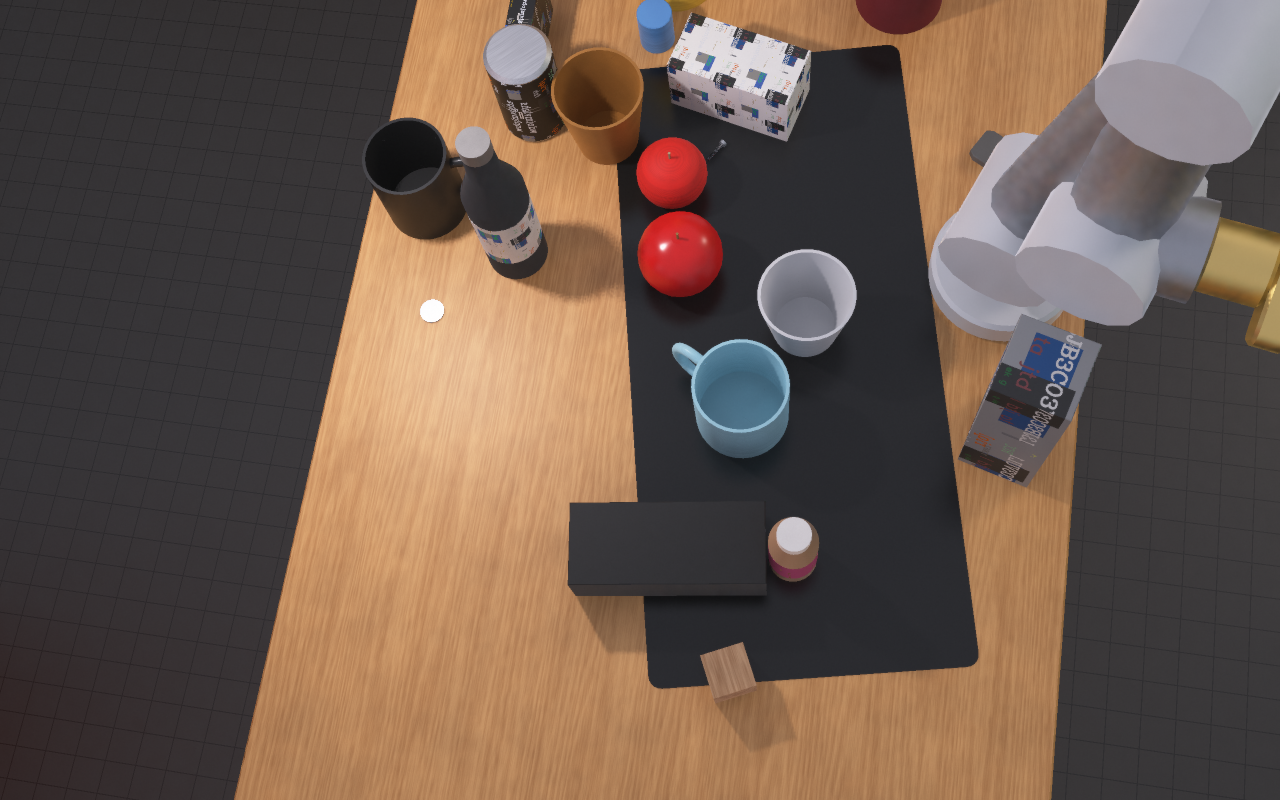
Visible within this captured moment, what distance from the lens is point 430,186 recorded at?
4.461ft

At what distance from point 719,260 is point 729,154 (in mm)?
143

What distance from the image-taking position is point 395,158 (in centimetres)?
143.4

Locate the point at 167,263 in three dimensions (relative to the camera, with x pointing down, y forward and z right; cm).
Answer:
(-21.0, 222.4, -72.8)

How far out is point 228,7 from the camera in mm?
2356

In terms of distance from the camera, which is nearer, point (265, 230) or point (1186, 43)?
point (1186, 43)

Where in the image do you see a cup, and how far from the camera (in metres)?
(806, 300), 1.393 metres

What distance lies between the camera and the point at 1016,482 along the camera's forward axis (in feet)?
4.34

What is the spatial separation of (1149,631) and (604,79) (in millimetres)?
1075

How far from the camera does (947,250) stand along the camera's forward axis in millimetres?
1265

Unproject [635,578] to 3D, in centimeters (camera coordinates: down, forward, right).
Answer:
(15.7, 127.0, -0.4)

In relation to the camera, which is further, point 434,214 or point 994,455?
point 434,214

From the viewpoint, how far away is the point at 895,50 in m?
1.47

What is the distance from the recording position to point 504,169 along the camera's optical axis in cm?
127.5

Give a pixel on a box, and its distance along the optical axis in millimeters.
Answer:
[1029,400], 1131 millimeters

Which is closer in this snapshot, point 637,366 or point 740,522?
point 740,522

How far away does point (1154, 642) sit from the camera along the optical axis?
1.92m

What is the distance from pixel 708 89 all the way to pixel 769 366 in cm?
29.0

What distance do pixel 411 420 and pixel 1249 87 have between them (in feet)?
2.67
